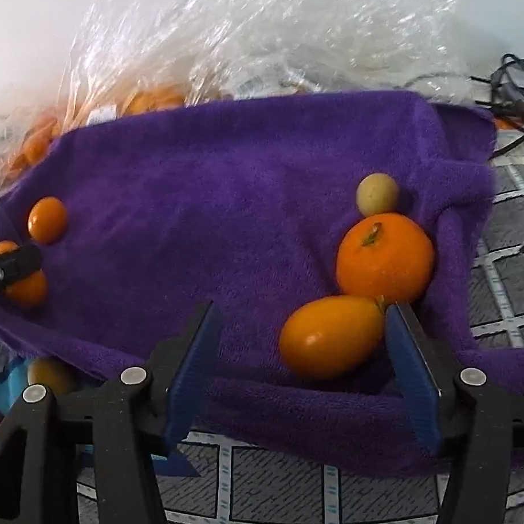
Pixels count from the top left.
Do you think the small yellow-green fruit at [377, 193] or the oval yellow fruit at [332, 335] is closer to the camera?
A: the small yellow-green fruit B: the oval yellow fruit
B
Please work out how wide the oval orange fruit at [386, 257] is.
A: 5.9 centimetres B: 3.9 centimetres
B
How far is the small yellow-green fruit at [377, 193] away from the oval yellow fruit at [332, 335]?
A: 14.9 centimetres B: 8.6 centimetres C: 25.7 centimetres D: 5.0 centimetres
B
